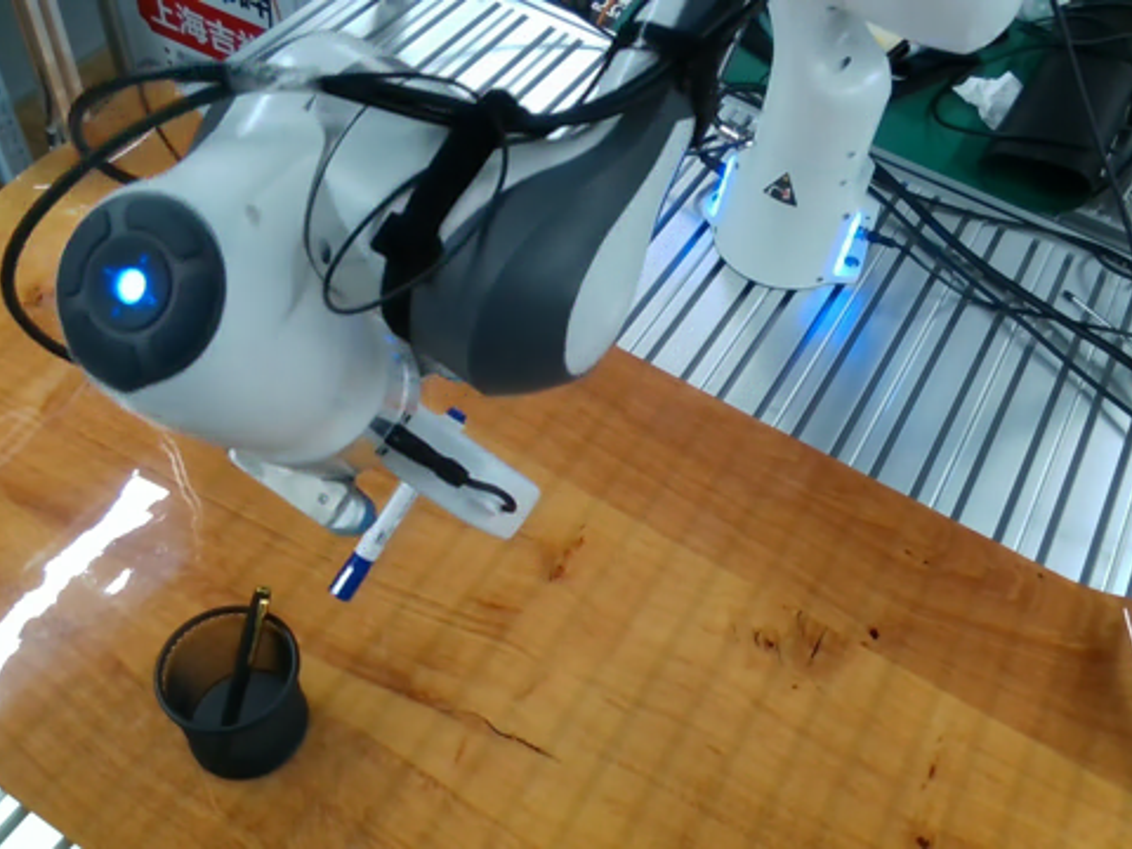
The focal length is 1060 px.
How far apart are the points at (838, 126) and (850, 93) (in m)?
0.03
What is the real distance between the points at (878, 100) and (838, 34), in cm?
7.0
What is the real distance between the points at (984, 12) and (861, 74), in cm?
13.7
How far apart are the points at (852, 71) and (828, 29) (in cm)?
4.3
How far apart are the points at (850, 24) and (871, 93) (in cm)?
6.5
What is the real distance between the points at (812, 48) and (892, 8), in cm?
10.1
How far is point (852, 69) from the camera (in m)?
0.95
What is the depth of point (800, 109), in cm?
97.4
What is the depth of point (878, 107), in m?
0.98
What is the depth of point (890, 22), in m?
0.88
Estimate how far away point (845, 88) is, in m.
0.95
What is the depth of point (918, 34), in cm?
87.2
